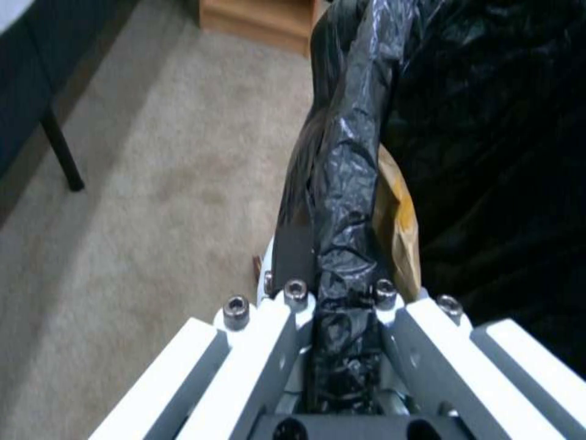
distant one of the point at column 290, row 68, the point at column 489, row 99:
The point at column 290, row 68
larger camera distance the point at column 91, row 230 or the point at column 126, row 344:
The point at column 91, row 230
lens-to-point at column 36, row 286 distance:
0.537 m
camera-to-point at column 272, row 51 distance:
1.031 m
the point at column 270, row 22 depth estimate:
1.001 m
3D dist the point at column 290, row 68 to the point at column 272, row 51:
0.085 m
